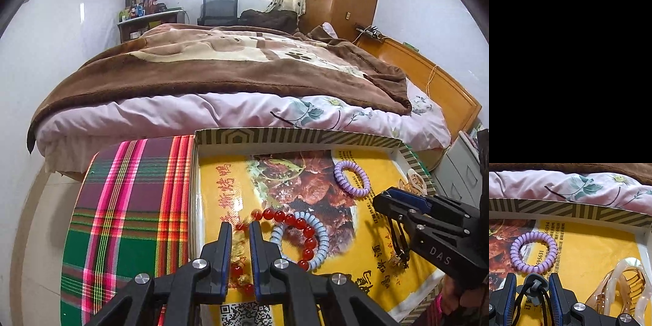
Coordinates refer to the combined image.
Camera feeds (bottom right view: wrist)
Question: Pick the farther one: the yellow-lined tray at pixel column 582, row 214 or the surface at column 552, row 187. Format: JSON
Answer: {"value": "surface at column 552, row 187"}

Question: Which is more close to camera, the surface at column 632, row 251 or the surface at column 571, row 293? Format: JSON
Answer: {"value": "surface at column 571, row 293"}

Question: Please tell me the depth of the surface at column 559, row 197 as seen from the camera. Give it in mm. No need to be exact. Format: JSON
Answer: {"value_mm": 362}

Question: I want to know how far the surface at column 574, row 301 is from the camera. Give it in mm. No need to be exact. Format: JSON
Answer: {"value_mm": 89}

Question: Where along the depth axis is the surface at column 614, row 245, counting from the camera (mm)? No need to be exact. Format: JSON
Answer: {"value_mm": 182}

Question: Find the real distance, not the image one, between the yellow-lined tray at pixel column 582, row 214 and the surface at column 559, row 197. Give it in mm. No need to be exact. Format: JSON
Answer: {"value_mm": 200}

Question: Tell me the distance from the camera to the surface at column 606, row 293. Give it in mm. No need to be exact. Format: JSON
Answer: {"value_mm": 106}

